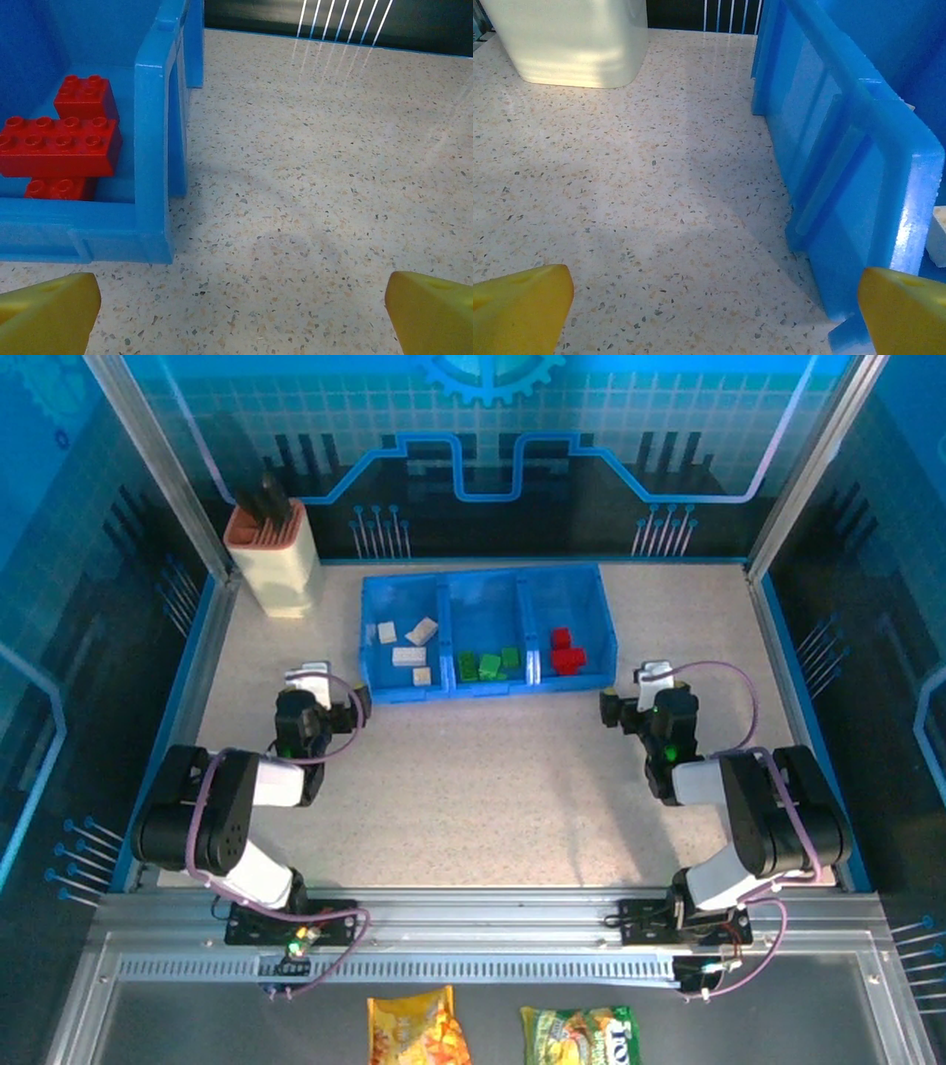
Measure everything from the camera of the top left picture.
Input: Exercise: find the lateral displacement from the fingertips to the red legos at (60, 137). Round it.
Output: For the red legos at (60, 137): 10 cm to the left.
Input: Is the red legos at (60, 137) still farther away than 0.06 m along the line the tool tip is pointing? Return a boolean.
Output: True
